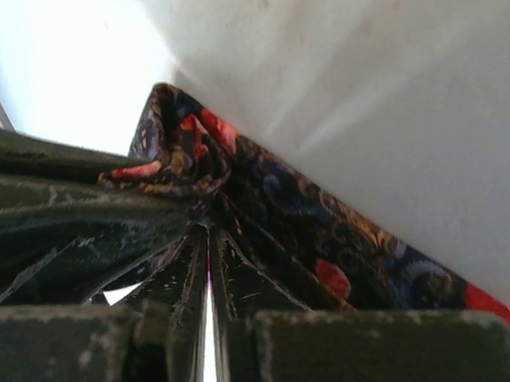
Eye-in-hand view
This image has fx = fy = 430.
the fabric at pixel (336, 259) horizontal side vs hand - right
the fabric distance from lens - 0.113 m
